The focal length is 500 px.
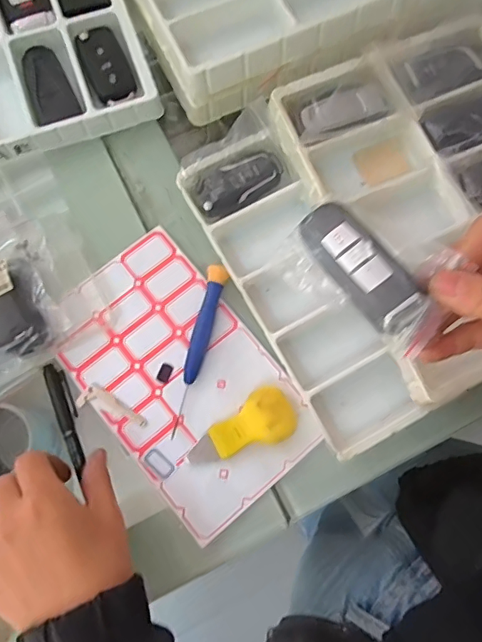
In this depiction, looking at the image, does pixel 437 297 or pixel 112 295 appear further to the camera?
pixel 112 295

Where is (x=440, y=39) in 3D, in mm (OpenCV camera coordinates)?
(148, -208, 366)

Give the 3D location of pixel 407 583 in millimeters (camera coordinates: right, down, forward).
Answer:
(118, 186, 351)

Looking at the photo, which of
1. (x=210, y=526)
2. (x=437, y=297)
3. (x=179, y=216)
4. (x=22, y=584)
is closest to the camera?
(x=437, y=297)

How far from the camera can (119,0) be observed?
0.396 meters

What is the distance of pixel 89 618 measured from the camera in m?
0.243

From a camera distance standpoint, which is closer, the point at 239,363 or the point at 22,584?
the point at 22,584

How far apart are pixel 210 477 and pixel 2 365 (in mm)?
159

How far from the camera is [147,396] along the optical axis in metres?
0.353

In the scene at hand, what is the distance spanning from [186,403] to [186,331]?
0.171ft

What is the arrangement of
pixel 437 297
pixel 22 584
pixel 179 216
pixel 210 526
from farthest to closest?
pixel 179 216 → pixel 210 526 → pixel 22 584 → pixel 437 297

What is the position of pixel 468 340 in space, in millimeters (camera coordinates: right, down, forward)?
(120, 10, 260)

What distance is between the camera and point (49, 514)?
271mm

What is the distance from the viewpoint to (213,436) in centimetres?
33.9

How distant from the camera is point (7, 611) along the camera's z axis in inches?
10.33

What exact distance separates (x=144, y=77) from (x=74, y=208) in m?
0.114

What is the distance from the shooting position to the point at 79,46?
1.290 feet

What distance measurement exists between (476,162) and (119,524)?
332 millimetres

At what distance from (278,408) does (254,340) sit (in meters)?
0.055

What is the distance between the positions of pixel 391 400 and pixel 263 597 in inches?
42.78

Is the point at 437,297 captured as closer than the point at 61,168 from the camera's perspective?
Yes

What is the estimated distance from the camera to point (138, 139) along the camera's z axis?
15.66 inches

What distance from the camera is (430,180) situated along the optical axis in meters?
0.343
